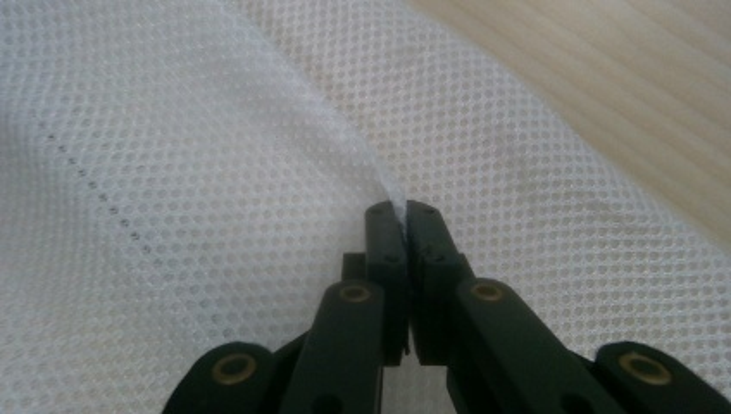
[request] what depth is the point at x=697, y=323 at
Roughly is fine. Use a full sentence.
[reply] The scene depth at the point at x=697, y=323 is 4 in.
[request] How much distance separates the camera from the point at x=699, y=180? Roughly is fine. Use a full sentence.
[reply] Along the camera's viewing axis, the point at x=699, y=180 is 5 in out.
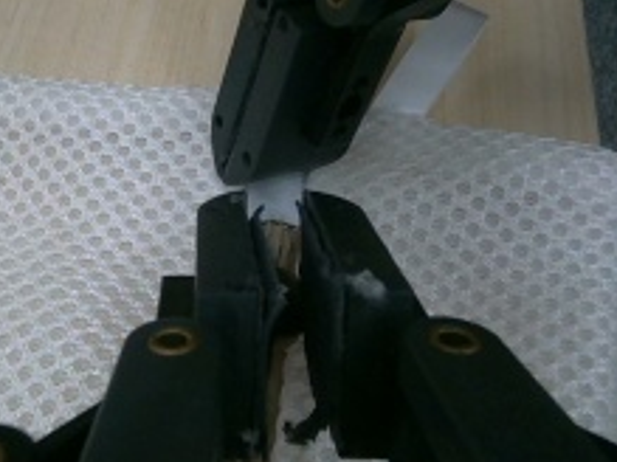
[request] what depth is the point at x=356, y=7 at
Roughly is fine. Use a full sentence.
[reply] The scene depth at the point at x=356, y=7 is 3 in.
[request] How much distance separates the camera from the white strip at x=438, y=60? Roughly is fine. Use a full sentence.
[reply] Along the camera's viewing axis, the white strip at x=438, y=60 is 5 in out.
